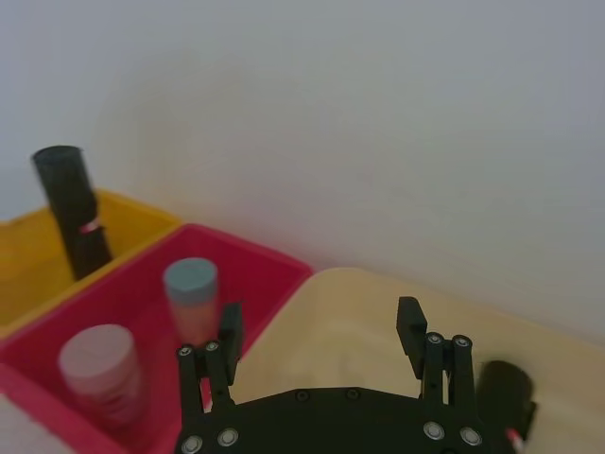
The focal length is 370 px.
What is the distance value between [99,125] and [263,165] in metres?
0.276

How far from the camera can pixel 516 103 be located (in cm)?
31.5

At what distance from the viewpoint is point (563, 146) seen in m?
0.314

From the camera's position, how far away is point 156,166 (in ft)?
1.757

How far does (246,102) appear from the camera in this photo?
1.398ft

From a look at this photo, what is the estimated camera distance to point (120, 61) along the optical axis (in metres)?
0.473

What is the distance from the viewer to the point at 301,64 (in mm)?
379

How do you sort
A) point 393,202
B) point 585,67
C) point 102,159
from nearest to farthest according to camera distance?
point 585,67 → point 393,202 → point 102,159

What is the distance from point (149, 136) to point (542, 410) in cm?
56.6

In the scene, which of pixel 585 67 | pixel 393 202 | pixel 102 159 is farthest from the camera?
pixel 102 159

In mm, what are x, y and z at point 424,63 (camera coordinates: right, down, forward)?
(108, -146, 330)

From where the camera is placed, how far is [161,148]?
0.515m

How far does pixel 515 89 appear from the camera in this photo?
0.310 metres

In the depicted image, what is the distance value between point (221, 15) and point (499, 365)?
1.515 feet

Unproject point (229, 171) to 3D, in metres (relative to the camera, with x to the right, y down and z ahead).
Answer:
(-0.098, -0.072, 0.484)

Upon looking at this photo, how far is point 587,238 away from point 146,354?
462 mm

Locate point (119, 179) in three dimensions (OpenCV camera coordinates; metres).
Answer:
(-0.291, -0.075, 0.582)

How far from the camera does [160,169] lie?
53.5 cm

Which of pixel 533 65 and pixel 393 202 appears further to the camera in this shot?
pixel 393 202

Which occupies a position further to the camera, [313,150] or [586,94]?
[313,150]

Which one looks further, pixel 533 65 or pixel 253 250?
pixel 253 250

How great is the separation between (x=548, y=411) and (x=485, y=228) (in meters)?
0.192

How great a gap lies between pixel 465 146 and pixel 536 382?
0.248 meters
